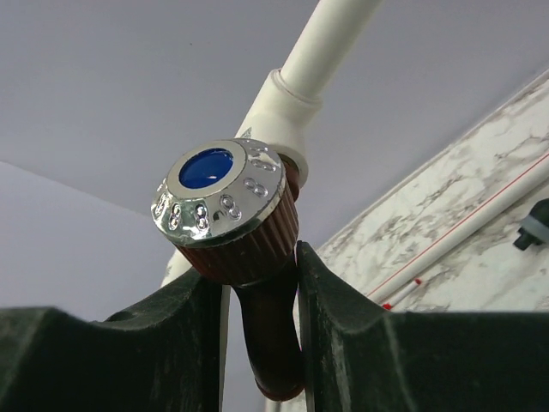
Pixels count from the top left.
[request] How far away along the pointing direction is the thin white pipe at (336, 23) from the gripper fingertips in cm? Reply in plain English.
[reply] Along the gripper's pointing direction, the thin white pipe at (336, 23) lies ahead of the fingertips by 7.2 cm.
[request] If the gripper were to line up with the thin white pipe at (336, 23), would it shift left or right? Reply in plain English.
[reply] With the gripper as reference, the thin white pipe at (336, 23) sits to the right.
